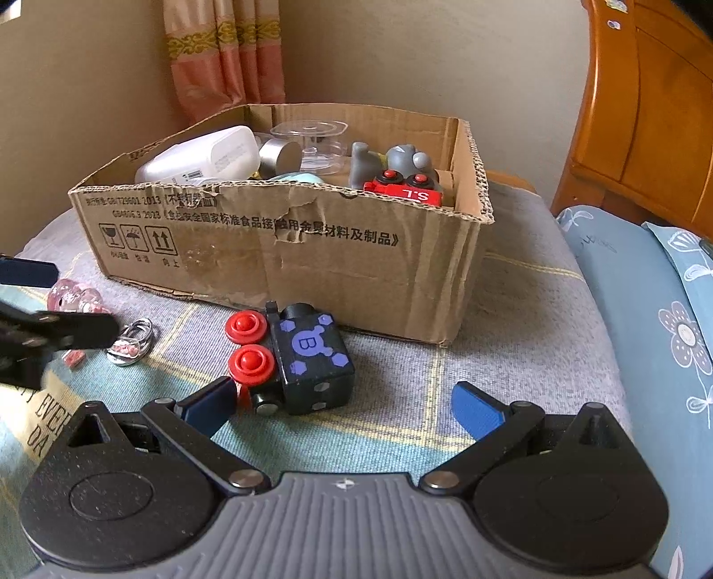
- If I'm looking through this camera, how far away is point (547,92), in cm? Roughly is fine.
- 57 cm
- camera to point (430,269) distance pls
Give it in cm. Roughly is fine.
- 13 cm
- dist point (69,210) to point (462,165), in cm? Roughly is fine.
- 42 cm
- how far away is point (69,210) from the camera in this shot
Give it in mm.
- 281 mm
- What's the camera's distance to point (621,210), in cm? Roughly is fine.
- 52 cm
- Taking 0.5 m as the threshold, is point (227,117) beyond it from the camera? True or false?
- false
